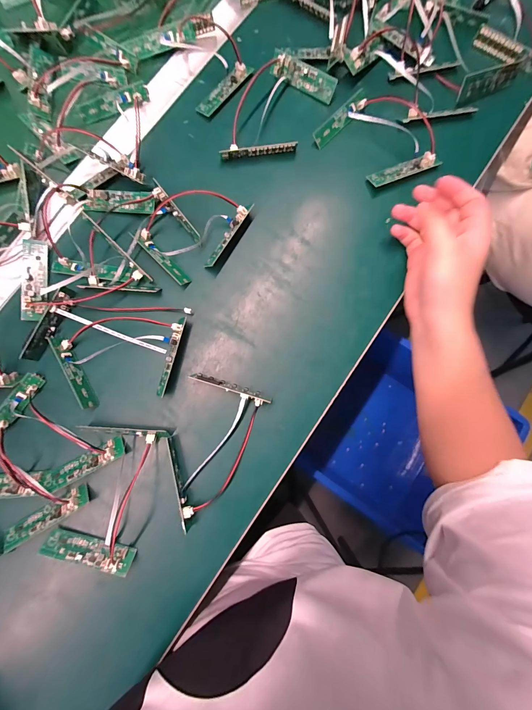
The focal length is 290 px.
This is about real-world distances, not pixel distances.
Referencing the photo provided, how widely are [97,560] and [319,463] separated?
75.0 centimetres

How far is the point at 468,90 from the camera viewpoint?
33.5 cm

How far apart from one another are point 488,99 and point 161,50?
40.6cm

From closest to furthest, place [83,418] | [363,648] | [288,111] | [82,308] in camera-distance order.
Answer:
[363,648] < [83,418] < [82,308] < [288,111]

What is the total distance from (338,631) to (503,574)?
0.116m

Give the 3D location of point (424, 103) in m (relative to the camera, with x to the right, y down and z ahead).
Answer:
(0.185, -0.294, 0.337)

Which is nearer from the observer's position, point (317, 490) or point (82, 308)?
point (82, 308)

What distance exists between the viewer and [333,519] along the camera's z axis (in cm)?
92.7

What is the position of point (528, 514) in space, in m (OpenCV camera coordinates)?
(0.204, 0.124, 0.225)

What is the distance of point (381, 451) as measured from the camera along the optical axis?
94.4cm

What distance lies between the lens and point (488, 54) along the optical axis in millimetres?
358

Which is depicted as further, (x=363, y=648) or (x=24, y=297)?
(x=24, y=297)

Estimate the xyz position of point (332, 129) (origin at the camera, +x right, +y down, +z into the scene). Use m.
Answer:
(0.078, -0.266, 0.341)

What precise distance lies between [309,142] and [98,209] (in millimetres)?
256

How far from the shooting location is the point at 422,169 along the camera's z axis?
326mm

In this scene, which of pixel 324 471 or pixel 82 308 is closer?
pixel 82 308

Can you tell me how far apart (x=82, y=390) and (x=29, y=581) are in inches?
7.87

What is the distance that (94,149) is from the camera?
33.3cm

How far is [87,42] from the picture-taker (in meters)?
0.381

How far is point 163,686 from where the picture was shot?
21.4 cm

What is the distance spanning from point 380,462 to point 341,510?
0.198 m

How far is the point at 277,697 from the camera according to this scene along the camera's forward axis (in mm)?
181

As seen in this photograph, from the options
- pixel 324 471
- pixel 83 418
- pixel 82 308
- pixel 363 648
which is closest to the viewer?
pixel 363 648
